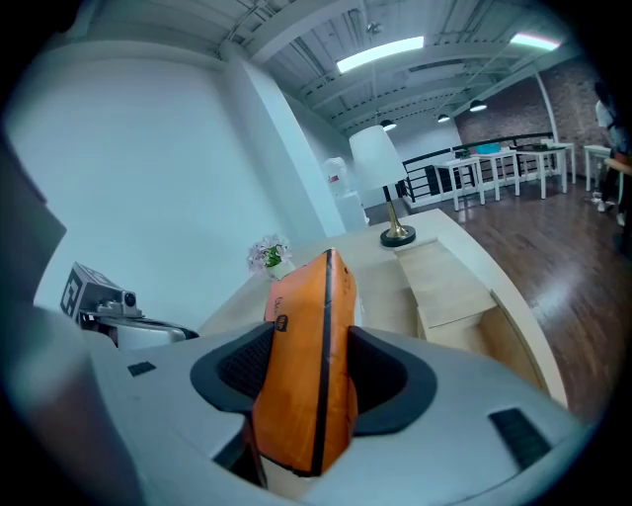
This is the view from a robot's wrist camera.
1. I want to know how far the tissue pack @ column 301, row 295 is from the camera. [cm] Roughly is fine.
10 centimeters
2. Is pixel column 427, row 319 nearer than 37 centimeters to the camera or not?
yep
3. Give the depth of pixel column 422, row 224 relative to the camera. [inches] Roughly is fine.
20 inches
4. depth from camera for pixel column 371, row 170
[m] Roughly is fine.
0.39 meters
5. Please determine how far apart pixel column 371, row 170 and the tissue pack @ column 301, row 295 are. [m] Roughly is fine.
0.43 meters
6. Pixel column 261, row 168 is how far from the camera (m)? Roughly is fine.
1.09 meters
